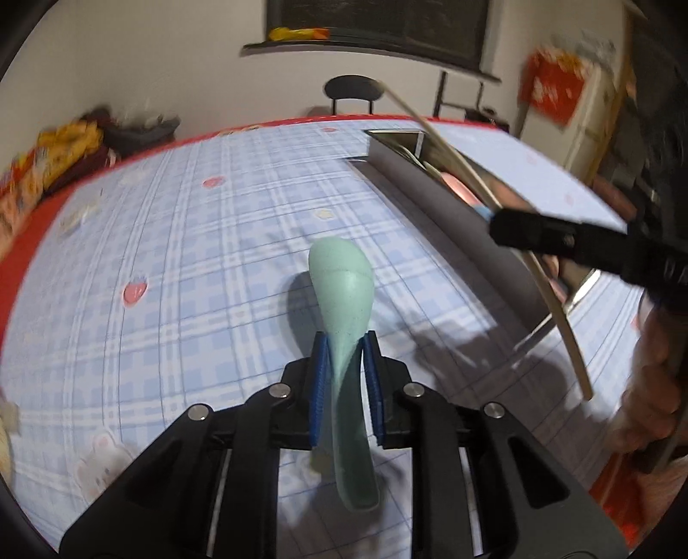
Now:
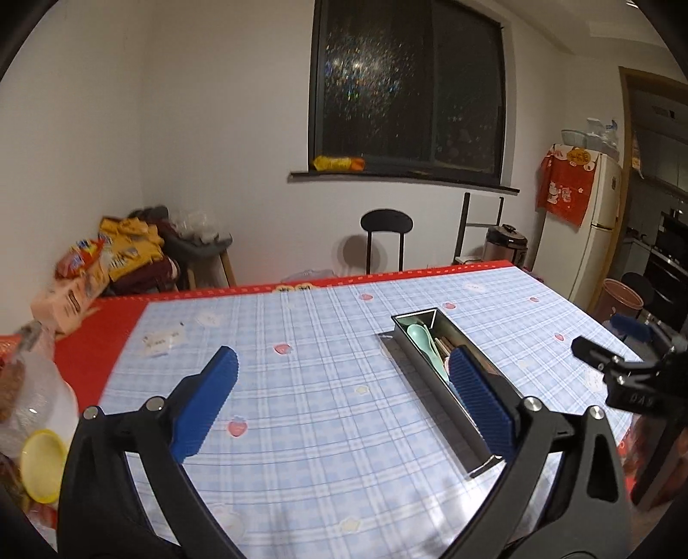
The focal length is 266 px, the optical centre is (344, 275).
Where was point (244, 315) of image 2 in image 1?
[174, 163]
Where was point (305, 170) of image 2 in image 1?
[261, 41]
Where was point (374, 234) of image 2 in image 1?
[340, 102]
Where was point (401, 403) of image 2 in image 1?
[389, 232]
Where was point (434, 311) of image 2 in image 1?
[420, 133]
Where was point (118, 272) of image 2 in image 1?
[51, 177]
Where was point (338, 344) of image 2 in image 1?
[291, 168]
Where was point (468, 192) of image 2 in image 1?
[444, 71]
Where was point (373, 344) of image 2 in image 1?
[340, 167]
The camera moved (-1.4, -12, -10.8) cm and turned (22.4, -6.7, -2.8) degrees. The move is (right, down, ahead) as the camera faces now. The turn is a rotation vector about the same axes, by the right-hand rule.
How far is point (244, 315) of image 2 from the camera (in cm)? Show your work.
Match in image 1: (174, 163)
Lens distortion: too large to triangulate
Depth ≈ 48.6 cm
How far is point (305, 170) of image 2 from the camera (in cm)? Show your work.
Match in image 1: (261, 41)
Lens distortion: too large to triangulate
Depth ≈ 118.6 cm
